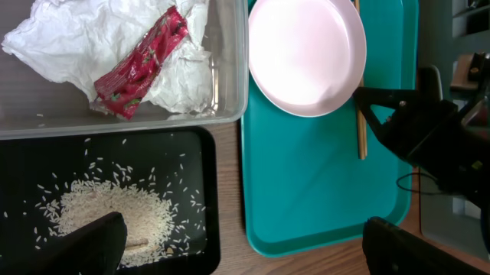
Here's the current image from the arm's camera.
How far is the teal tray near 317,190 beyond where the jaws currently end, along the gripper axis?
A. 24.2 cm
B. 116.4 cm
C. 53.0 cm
A
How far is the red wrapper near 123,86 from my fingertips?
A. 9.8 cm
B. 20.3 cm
B
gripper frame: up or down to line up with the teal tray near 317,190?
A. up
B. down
B
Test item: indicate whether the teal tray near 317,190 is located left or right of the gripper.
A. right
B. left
A
